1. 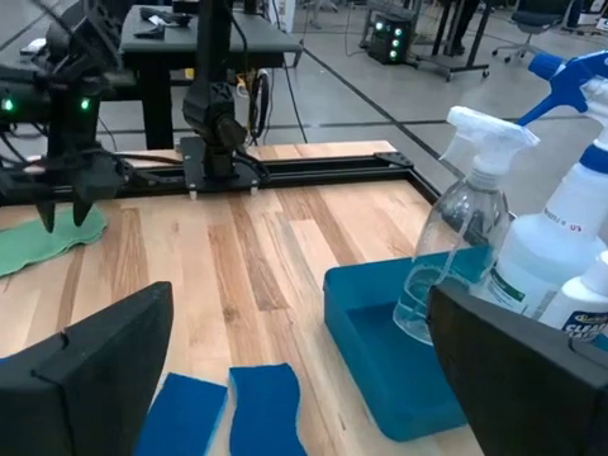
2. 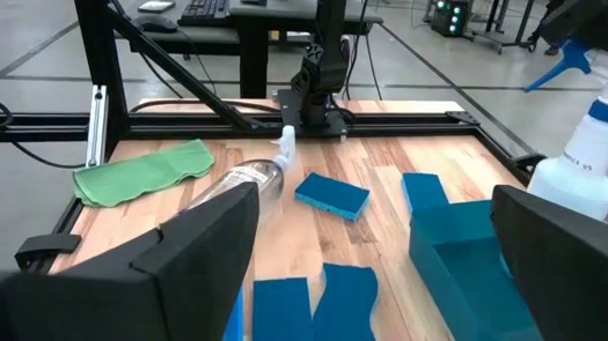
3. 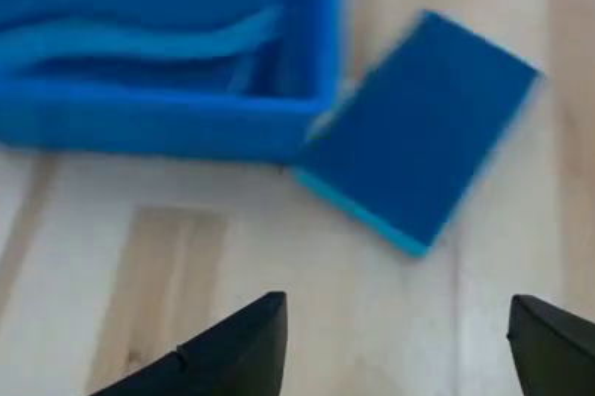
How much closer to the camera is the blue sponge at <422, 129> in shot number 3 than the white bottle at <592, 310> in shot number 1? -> 13.2 centimetres
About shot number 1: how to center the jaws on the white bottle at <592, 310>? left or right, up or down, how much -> right by 26.4 centimetres; down by 12.9 centimetres
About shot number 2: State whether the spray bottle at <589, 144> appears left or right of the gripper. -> right
